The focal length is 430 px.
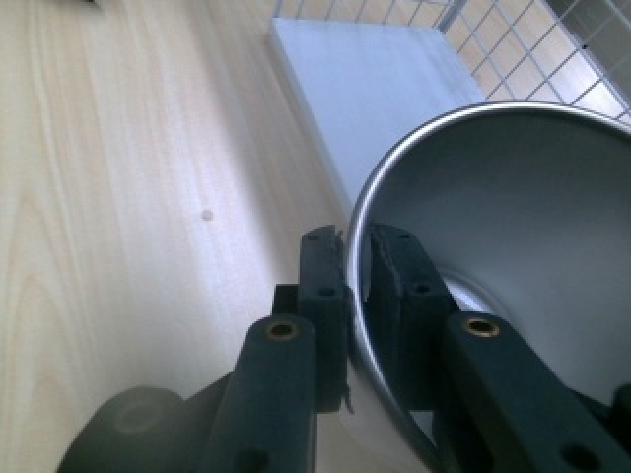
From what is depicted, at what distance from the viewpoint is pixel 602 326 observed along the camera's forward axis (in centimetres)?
14.7

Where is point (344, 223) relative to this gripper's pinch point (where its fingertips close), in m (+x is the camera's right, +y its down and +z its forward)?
(0.007, -0.014, 0.137)

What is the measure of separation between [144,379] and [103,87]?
6.50 inches

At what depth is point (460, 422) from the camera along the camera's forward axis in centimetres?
6.6

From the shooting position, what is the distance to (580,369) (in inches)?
6.04

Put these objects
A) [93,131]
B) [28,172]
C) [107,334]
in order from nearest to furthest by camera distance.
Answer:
[107,334], [28,172], [93,131]

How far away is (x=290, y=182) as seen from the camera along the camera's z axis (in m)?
0.251

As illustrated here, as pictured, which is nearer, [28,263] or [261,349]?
[261,349]

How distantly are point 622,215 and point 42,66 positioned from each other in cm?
28.3

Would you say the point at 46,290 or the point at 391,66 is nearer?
the point at 46,290

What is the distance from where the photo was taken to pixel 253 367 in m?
0.061

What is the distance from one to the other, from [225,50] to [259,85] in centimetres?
3.6

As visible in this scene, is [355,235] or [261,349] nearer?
[261,349]

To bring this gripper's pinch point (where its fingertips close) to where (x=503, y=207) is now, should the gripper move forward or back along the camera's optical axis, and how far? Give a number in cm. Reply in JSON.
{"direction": "forward", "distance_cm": 5.0}

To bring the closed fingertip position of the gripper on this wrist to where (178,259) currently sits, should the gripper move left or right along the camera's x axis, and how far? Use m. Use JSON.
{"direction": "left", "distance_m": 0.075}

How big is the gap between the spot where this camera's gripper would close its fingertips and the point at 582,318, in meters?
0.101

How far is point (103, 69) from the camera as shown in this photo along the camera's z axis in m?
0.248

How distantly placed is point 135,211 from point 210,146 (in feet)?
0.193

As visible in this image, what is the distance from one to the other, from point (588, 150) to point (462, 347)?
0.099 meters

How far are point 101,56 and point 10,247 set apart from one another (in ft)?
0.425

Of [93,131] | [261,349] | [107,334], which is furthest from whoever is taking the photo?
[93,131]

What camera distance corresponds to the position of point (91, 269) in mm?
192

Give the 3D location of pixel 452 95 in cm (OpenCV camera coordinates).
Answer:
(10.3, -10.6, 32.0)

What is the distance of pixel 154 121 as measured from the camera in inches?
9.51

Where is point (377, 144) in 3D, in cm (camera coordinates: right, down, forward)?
(3.9, -5.7, 26.9)

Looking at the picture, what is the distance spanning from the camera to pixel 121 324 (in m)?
0.185

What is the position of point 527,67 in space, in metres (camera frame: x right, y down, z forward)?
(0.192, -0.153, 0.386)
